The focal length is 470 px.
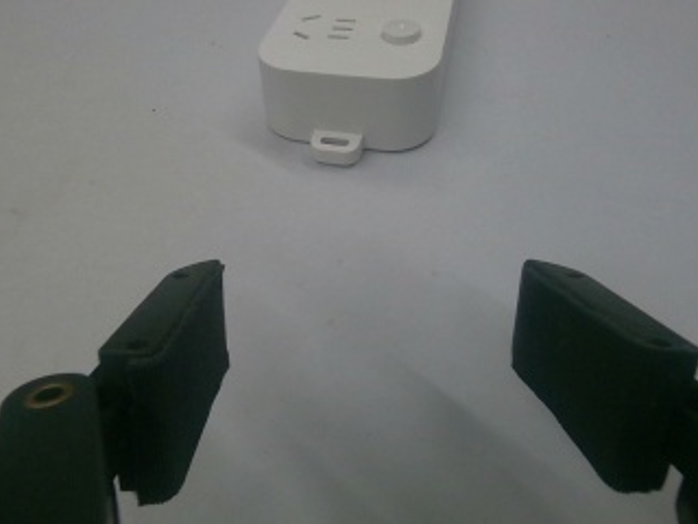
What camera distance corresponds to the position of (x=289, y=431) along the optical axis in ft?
0.39

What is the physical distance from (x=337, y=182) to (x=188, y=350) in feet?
0.35

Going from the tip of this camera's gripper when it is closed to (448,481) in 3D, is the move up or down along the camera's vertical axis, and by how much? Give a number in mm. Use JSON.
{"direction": "down", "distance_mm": 42}

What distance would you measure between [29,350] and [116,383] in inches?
3.50

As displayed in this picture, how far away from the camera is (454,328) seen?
135 millimetres

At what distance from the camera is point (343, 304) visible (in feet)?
0.46

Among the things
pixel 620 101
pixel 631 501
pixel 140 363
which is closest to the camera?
pixel 140 363

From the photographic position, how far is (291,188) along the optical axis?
0.17 metres

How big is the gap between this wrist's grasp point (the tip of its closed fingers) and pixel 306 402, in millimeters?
32

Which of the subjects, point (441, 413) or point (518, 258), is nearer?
point (441, 413)

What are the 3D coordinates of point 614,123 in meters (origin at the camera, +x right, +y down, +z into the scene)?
(0.102, -0.053, 0.189)

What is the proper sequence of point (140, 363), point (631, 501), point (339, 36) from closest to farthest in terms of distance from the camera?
point (140, 363)
point (631, 501)
point (339, 36)

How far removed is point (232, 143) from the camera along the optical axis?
185 mm

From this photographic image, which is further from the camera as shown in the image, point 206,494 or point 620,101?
point 620,101

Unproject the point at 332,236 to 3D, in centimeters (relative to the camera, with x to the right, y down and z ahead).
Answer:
(-0.6, -0.8, 15.5)

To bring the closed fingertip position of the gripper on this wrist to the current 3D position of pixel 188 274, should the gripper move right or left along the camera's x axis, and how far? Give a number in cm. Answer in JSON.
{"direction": "left", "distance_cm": 3.2}

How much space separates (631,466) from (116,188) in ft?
0.56

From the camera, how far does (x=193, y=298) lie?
8.1cm

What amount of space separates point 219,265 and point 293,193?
0.08 meters

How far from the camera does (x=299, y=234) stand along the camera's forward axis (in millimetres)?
156

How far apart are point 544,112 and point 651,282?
0.08 metres

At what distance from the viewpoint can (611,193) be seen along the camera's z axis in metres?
0.17

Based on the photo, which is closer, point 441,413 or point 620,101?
point 441,413

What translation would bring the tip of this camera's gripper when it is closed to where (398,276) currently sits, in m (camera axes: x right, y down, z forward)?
(0.014, -0.004, 0.033)

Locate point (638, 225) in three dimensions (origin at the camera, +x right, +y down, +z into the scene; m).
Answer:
(0.092, -0.012, 0.158)

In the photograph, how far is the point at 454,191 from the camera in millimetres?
168

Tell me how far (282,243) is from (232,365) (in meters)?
0.04
